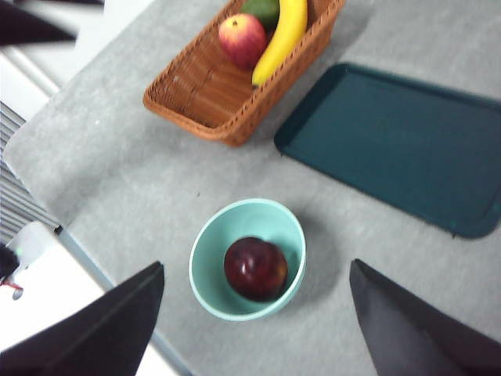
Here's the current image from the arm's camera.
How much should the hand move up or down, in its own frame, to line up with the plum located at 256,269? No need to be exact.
The gripper's vertical error to the plum located at 256,269, expressed in its own frame, is 11 cm down.
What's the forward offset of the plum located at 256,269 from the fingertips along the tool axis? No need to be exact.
Roughly 17 cm ahead of the tips.
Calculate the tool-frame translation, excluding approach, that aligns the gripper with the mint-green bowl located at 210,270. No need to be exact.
Aligning the claw with the mint-green bowl located at 210,270 in the gripper's own frame takes 5 cm left and 14 cm down.
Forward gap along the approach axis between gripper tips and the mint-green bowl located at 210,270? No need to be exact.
20 cm forward.
